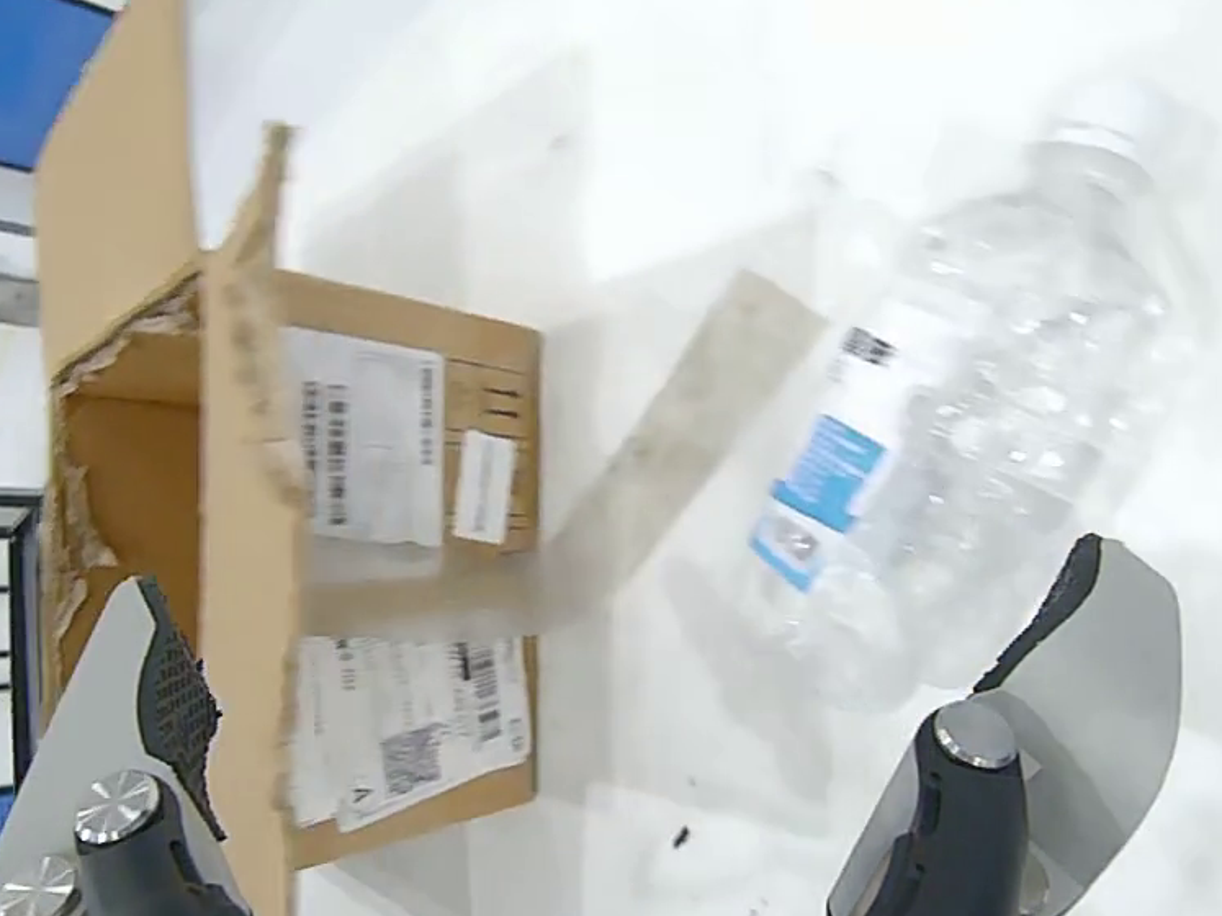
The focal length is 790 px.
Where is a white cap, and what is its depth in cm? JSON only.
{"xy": [1108, 113], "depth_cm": 19.4}
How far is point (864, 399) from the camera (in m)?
0.218
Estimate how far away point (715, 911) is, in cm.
31.3
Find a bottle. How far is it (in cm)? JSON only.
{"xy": [1000, 395], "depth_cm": 21.3}
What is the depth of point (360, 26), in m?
2.065
